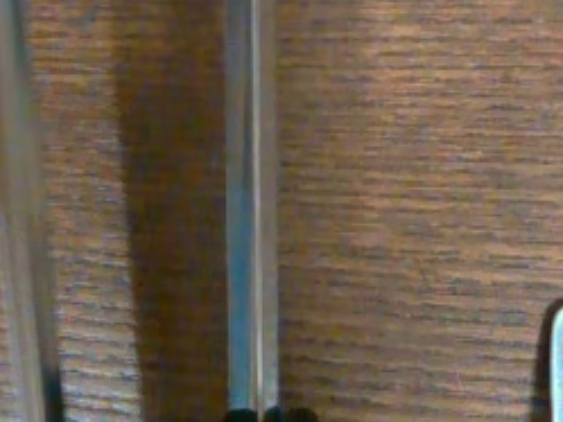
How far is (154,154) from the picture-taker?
108 millimetres

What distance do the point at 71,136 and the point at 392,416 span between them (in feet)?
0.204

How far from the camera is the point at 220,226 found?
0.347 ft

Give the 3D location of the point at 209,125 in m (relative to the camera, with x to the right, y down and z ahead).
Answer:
(-0.011, -0.013, 0.106)

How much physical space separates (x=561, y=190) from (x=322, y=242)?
3.3 cm

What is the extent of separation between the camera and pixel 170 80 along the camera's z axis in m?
0.107

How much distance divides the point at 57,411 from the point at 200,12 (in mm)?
63

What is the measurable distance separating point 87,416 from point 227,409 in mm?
22

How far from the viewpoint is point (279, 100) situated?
0.341 feet

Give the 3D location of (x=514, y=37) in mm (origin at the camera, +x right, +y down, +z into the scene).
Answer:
(31, -23, 98)

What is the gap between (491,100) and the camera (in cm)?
9.9

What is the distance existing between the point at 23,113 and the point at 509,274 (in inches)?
2.95

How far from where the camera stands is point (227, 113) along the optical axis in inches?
4.14

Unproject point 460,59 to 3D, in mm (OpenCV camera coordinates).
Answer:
(24, -21, 100)

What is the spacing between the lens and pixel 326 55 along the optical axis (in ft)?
0.337

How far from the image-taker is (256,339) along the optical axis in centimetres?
10.5

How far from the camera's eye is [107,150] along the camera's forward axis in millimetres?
109
